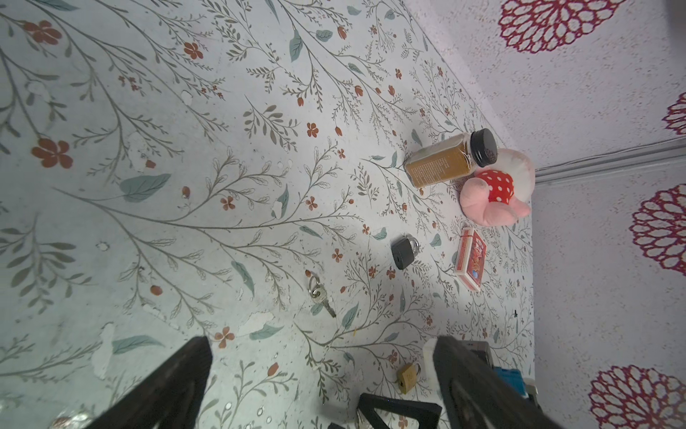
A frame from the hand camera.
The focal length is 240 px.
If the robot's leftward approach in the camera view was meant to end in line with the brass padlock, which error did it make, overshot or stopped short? overshot
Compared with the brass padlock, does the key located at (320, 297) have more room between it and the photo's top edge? no
